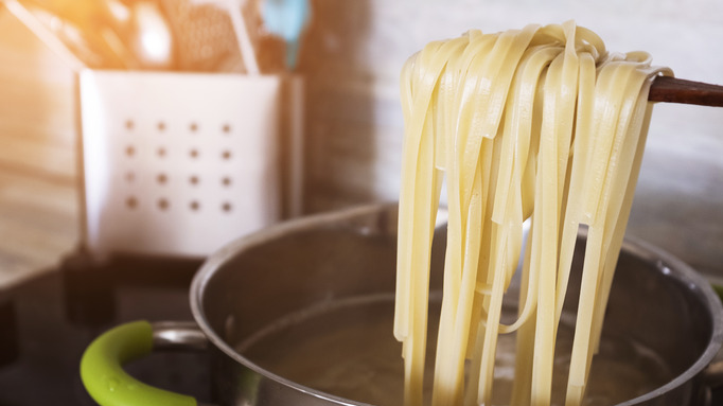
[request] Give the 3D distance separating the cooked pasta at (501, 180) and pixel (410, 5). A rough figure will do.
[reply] Roughly 25 centimetres
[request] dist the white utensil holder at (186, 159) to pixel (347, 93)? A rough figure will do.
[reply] Roughly 11 centimetres
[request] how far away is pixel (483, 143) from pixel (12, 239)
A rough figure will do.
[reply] Roughly 44 centimetres
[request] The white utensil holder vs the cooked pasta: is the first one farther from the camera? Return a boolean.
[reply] True
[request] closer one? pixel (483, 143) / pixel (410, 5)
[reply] Pixel (483, 143)
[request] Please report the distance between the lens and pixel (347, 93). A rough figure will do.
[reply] Roughly 72 centimetres
